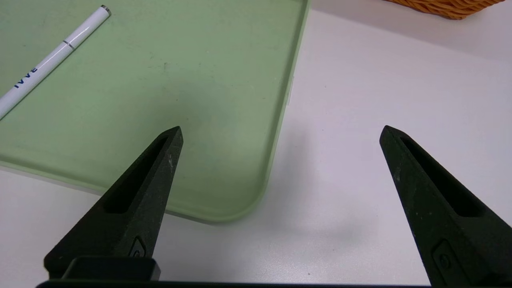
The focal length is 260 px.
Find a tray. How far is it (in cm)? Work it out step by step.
Pixel: (180, 80)
Endpoints: (8, 111), (284, 111)
Span in the image = 284 − 8 = 276 px
Real span ≈ 21.4 cm
Distance = focal length × real span / span in the image = 260 × 21.4 / 276 = 20.2 cm
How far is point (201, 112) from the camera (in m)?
0.21
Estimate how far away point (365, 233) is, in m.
0.20
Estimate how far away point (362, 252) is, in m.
0.20
